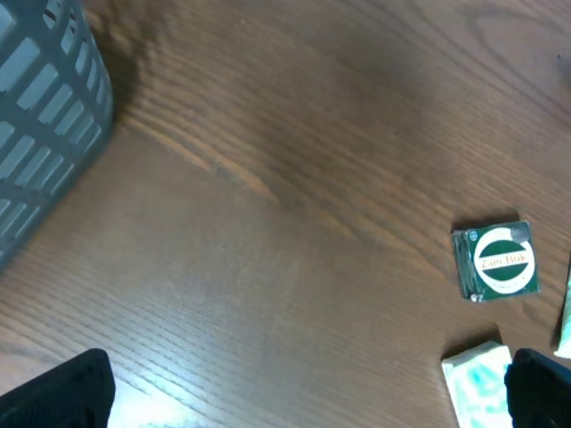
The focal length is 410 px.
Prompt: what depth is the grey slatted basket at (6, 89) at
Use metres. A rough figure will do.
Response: roughly 0.18 metres

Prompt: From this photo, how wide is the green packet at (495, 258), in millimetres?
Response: roughly 65 millimetres

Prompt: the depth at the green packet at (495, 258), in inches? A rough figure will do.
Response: roughly 14 inches

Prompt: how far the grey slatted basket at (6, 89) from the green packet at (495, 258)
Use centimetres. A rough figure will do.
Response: roughly 35 centimetres

